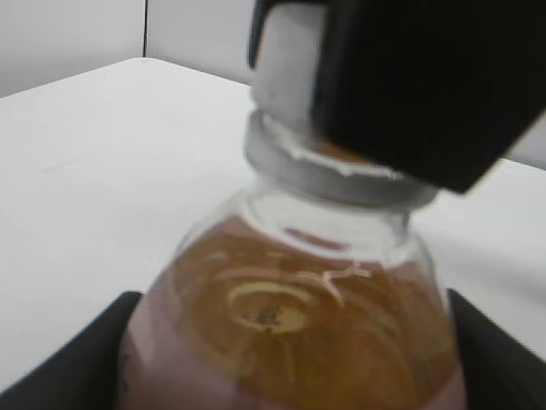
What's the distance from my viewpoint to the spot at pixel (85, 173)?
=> 41.0 centimeters.
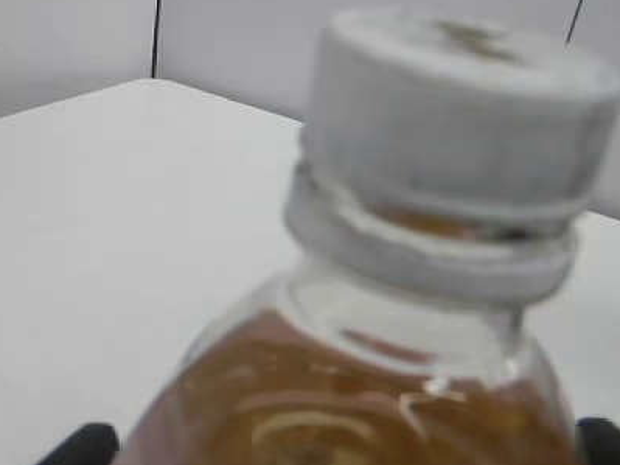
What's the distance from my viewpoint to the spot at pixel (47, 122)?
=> 56.7 centimeters.
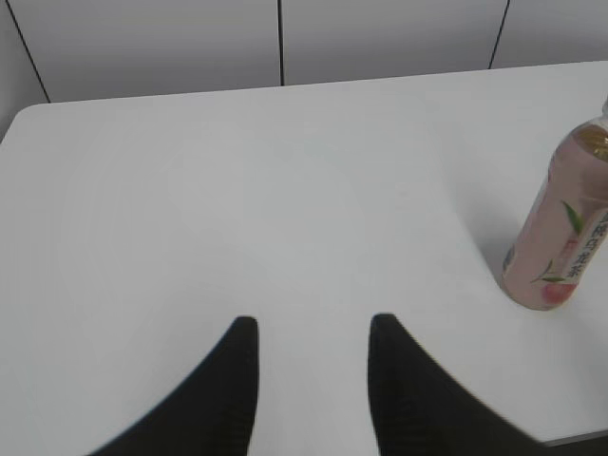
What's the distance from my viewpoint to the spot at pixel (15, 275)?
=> 45.7 centimeters.
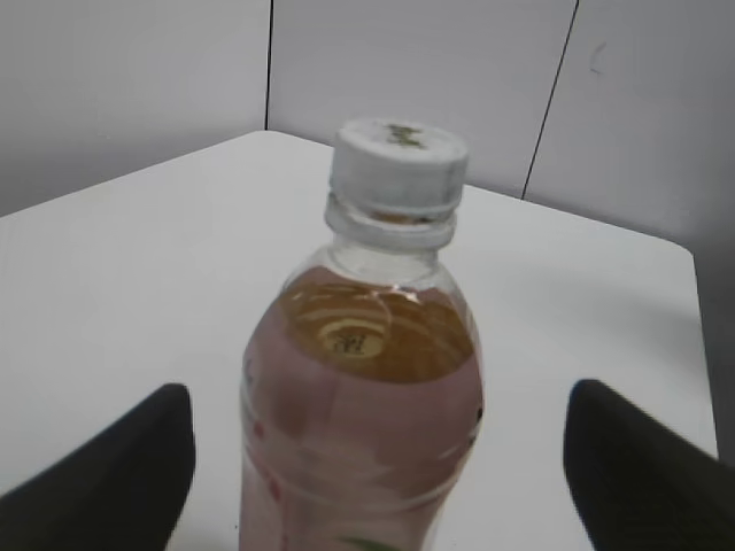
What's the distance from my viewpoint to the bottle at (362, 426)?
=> 11.0 centimeters.
